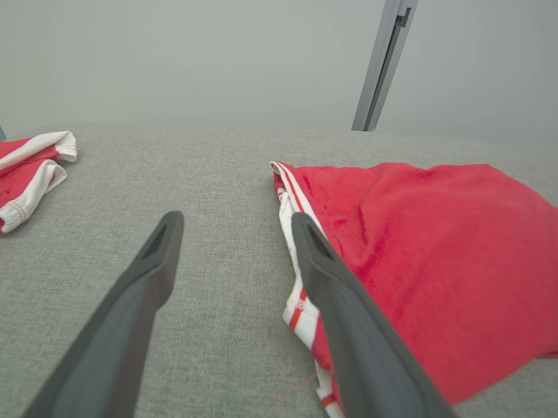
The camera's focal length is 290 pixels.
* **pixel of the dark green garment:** Dark green garment not visible
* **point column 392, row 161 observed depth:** 32.9 centimetres
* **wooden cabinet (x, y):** Wooden cabinet not found
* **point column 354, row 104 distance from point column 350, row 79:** 6.1 centimetres
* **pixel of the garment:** column 444, row 256
